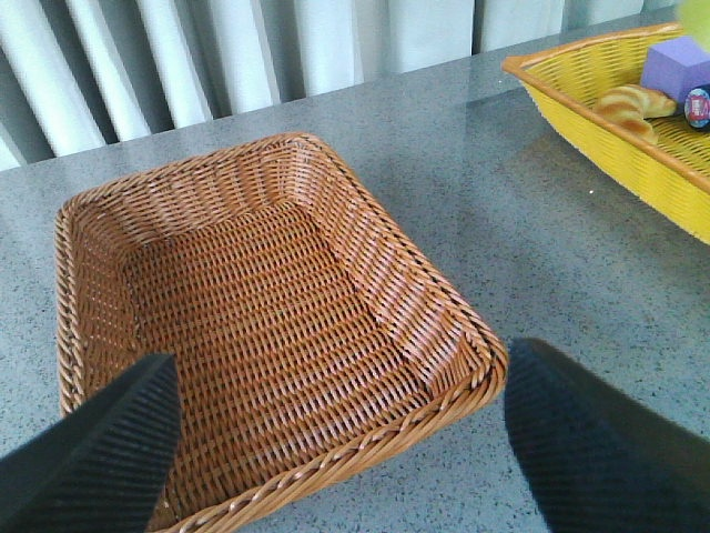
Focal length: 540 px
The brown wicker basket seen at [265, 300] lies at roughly 17 inches from the camera.
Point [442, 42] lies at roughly 30 inches from the camera.
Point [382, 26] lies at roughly 29 inches from the camera.
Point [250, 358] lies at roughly 15 inches from the camera.
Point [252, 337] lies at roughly 16 inches from the camera.
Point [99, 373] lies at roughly 14 inches from the camera.
